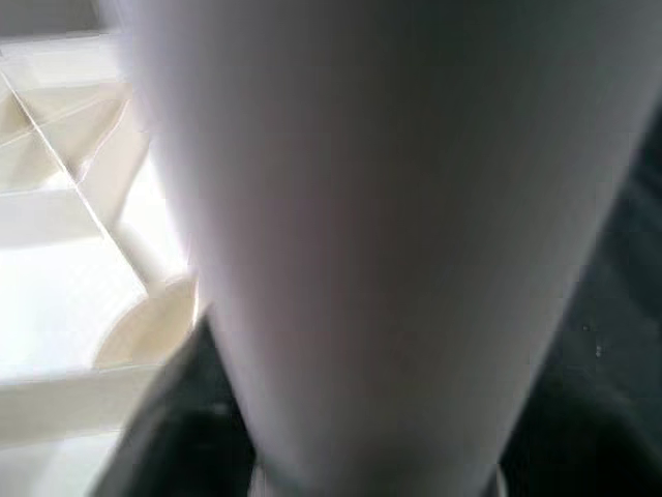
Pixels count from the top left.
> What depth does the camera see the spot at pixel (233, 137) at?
0.047 meters
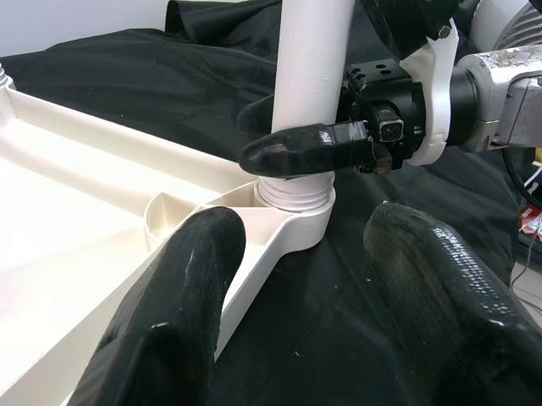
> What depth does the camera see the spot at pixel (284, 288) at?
0.225 meters
